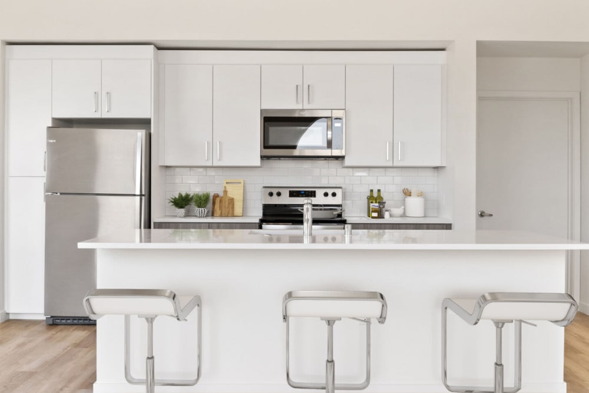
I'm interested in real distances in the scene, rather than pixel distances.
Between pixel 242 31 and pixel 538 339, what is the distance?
10.5ft

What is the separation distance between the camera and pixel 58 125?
170 inches

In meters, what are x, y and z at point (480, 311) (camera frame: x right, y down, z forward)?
(0.79, 0.49, 2.06)

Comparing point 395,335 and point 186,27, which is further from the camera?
point 186,27

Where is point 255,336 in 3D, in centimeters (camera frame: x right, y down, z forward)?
(-21, 77, 266)

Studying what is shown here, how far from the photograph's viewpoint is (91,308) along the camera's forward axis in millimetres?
2135

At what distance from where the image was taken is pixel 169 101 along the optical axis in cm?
436

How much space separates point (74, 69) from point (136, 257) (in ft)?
7.66

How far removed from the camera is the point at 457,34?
4117mm

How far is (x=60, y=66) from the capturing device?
4.18 m

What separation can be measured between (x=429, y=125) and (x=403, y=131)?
0.23m

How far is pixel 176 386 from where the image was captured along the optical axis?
260 cm

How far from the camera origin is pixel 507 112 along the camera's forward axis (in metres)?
4.76

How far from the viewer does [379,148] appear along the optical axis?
441 centimetres

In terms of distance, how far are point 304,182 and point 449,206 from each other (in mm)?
1391

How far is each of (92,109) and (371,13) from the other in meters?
2.54

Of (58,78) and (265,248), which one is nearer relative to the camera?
(265,248)

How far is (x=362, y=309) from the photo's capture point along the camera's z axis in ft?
6.86

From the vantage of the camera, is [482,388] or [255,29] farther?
[255,29]

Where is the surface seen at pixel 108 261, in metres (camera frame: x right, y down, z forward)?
(-1.02, 0.35, 2.65)

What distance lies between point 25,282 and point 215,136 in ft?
6.76
